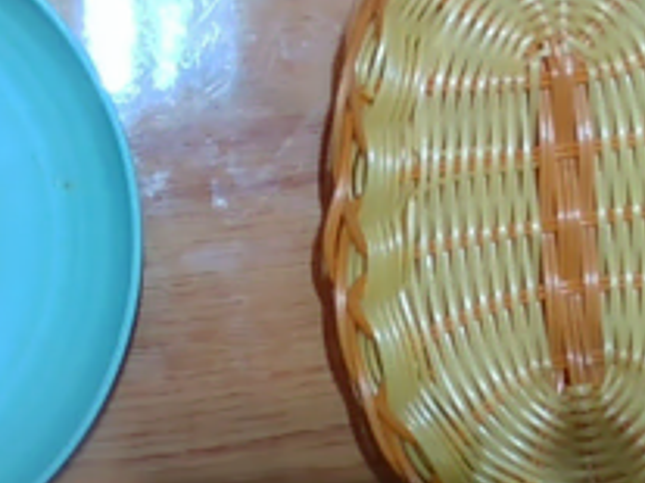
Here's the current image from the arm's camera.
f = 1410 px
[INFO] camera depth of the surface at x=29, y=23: 39.5 cm.
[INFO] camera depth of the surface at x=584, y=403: 43.0 cm.
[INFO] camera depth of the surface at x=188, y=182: 42.3 cm.
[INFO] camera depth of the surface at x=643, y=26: 42.8 cm.
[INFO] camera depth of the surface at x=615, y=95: 42.9 cm.
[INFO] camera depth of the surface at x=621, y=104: 43.0 cm.
